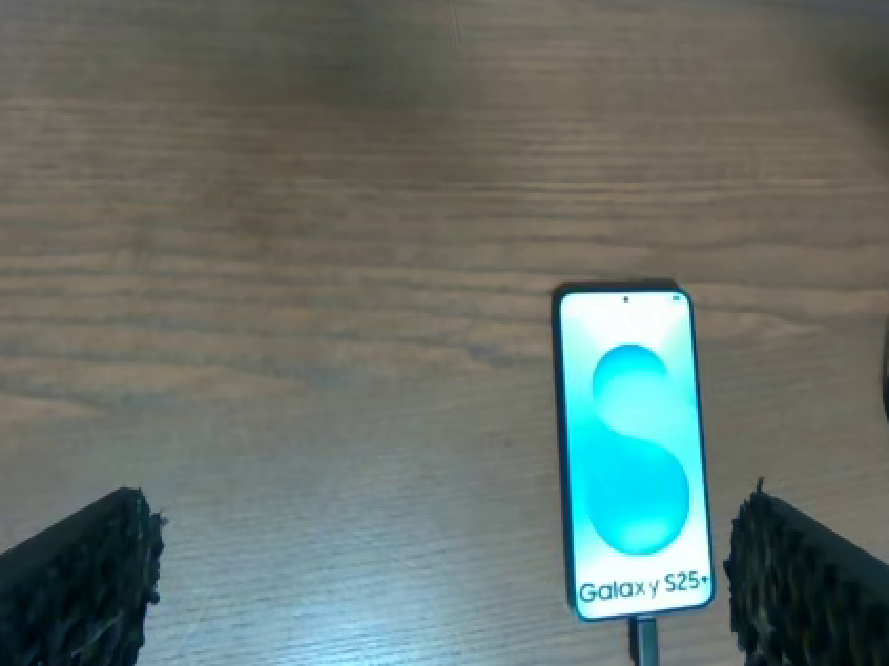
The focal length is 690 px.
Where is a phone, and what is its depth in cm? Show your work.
Position in the image: (625, 347)
Endpoints: (623, 285), (643, 612)
Size in the image = sqrt((643 - 623)^2 + (612 - 285)^2) = 328 px
Real size ≈ 15.7 cm
Depth = focal length * real size / size in the image = 690 * 15.7 / 328 = 33.0 cm
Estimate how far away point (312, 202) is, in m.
0.32
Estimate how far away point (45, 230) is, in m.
0.29
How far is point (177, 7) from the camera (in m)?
0.32
